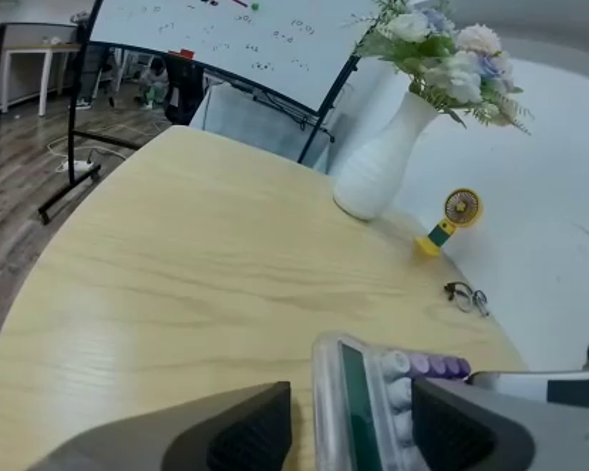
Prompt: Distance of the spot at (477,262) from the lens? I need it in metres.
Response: 0.348 meters

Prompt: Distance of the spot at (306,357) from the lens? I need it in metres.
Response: 0.121 meters

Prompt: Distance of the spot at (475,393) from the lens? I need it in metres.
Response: 0.043 meters

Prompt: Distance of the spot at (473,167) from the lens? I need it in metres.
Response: 0.408 meters

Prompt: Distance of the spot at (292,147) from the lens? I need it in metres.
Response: 1.060 meters

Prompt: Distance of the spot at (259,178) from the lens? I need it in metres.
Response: 0.302 meters

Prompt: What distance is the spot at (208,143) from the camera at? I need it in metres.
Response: 0.336 meters

